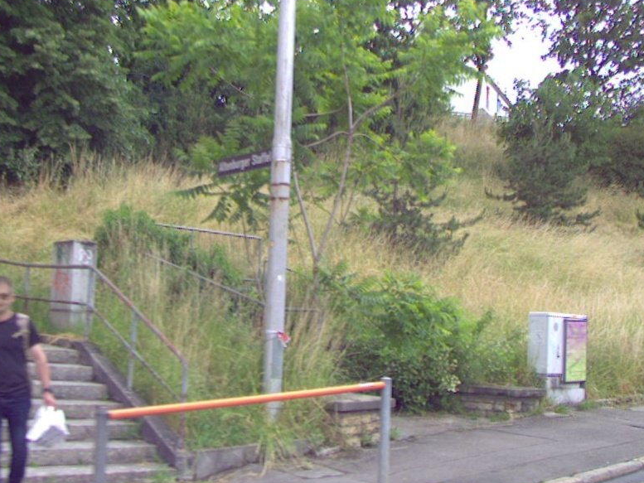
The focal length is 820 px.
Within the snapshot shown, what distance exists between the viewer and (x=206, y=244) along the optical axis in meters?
15.0

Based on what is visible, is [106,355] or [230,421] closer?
[230,421]

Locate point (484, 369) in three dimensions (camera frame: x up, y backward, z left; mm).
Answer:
(-1707, -11603, -2210)

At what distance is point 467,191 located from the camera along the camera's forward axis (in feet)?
110

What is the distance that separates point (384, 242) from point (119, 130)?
286 inches

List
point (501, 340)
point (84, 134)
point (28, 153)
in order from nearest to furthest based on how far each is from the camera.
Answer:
point (501, 340) < point (28, 153) < point (84, 134)

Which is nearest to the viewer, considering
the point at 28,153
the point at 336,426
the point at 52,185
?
the point at 336,426

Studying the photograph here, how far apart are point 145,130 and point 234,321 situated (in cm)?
1330

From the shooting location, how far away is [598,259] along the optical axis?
2102 cm

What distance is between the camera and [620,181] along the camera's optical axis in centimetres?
4064

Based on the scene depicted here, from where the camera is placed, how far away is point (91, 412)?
7756 mm

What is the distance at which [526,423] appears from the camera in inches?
402

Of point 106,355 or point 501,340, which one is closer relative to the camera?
point 106,355

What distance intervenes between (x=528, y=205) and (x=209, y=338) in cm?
2245

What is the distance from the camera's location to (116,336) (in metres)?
9.18

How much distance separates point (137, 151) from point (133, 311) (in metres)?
17.4

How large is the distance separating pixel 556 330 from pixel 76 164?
38.6ft

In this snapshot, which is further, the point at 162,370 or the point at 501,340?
the point at 501,340

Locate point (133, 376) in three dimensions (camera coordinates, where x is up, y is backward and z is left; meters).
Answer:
(-1.36, -8.41, 1.98)

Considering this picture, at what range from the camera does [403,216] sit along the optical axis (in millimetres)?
19627

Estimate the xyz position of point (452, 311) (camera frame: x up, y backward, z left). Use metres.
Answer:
(-0.97, -11.92, -1.82)

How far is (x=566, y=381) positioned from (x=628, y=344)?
2.20 meters

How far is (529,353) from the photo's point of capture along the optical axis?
476 inches
